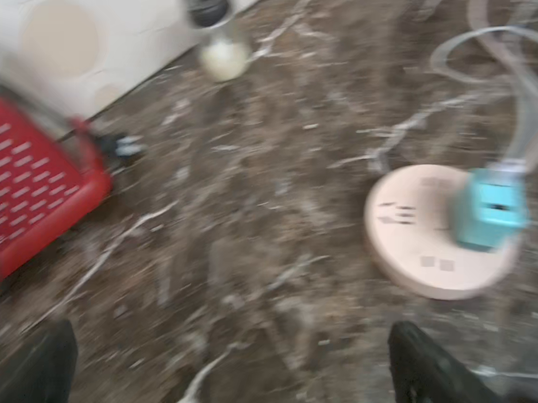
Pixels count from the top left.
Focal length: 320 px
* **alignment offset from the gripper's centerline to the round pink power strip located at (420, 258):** 15 centimeters to the right and 9 centimeters down.
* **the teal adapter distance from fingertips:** 21 centimeters.
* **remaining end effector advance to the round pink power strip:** 13 centimeters.
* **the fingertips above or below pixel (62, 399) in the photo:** Above.
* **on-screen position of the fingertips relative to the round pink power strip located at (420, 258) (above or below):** Below.
